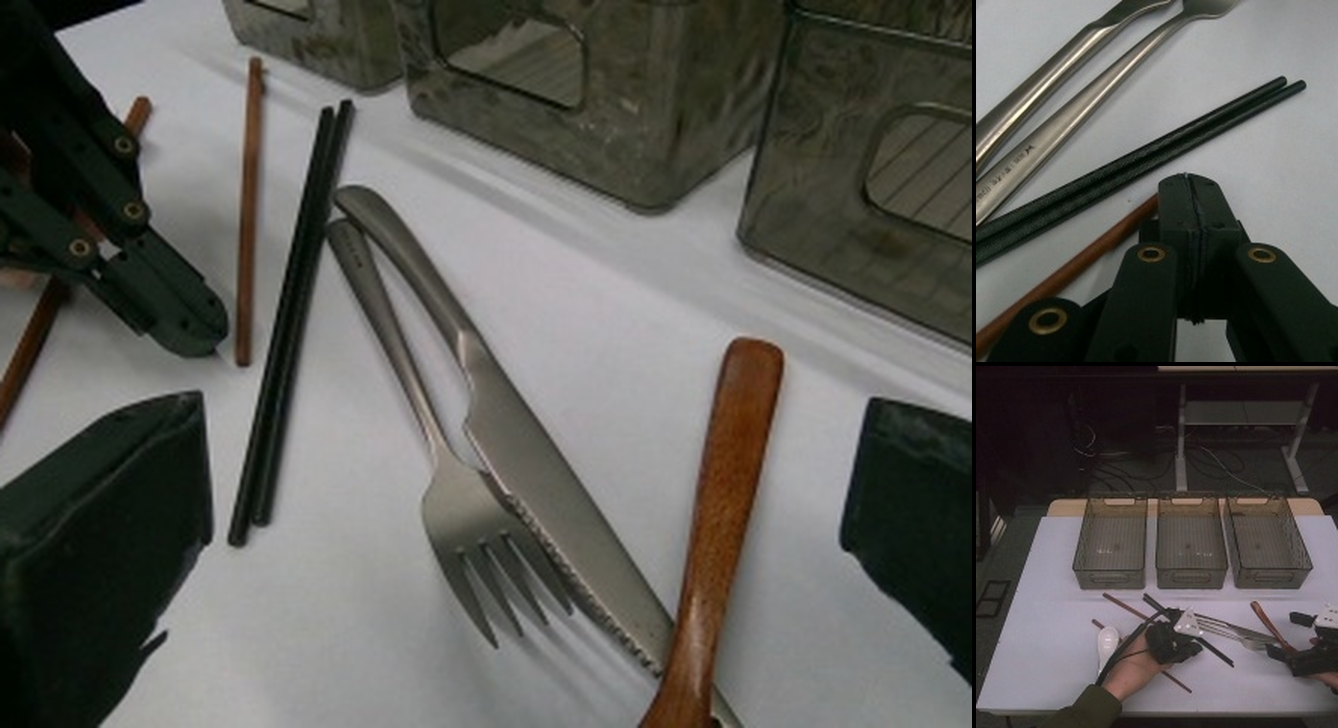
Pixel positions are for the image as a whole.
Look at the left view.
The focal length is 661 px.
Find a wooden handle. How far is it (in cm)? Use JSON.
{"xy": [718, 502], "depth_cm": 15.8}
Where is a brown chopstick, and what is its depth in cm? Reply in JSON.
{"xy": [246, 213], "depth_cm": 28.3}
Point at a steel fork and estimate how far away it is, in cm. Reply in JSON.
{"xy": [460, 505], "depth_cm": 17.2}
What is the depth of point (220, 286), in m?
0.254
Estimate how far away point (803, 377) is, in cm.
18.6
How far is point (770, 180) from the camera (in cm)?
20.1
